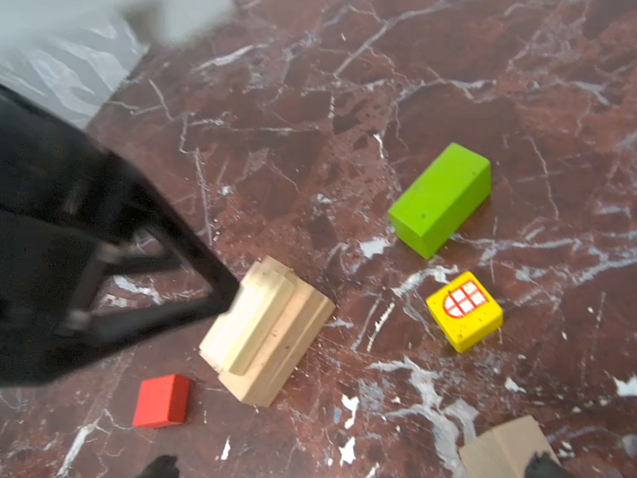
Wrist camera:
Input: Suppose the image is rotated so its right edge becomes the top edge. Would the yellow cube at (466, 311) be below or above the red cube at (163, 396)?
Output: Above.
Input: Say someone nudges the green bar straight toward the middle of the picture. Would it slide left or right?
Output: Left.
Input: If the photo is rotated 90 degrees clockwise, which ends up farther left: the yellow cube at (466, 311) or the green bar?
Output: The yellow cube.
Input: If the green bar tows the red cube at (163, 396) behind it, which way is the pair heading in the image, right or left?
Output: Right.
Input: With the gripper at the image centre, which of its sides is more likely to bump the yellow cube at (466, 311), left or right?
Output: Right.
